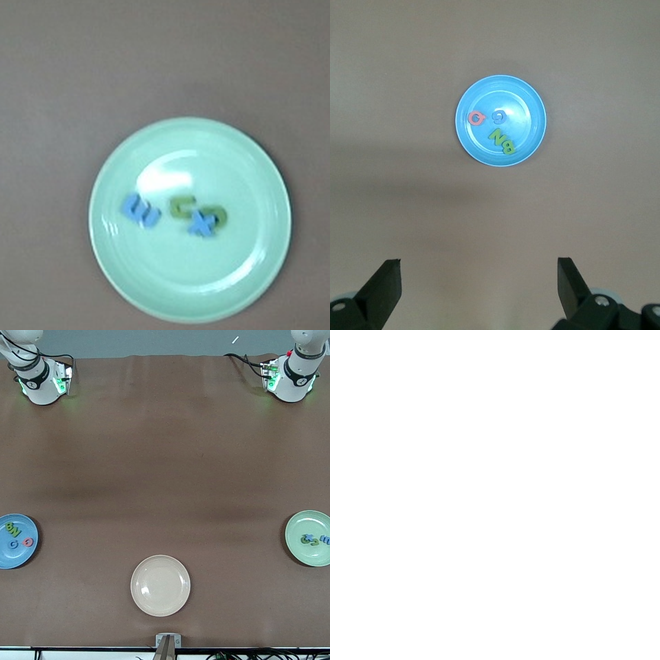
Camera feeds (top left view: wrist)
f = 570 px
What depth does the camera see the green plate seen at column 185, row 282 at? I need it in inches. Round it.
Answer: It's about 23 in away.
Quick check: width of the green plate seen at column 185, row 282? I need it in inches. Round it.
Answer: That'd be about 8 in.
